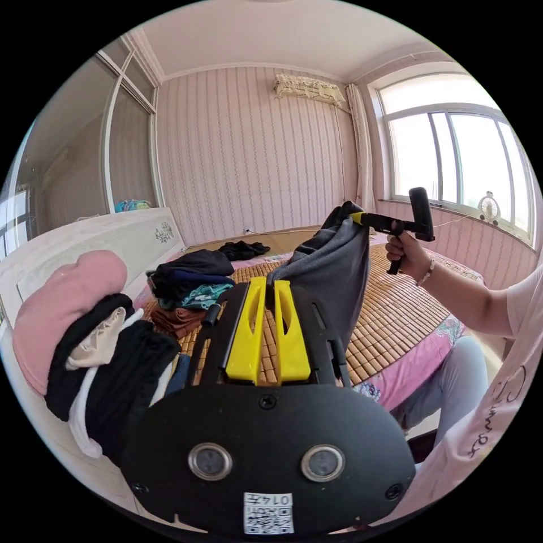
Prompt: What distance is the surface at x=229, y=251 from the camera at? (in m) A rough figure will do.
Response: The range from the camera to the surface at x=229, y=251 is 1.1 meters.

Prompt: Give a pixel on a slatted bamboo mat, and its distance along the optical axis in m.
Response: x=390, y=317, 0.5 meters

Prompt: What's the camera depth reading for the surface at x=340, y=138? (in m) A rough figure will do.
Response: The surface at x=340, y=138 lies at roughly 1.6 meters from the camera.

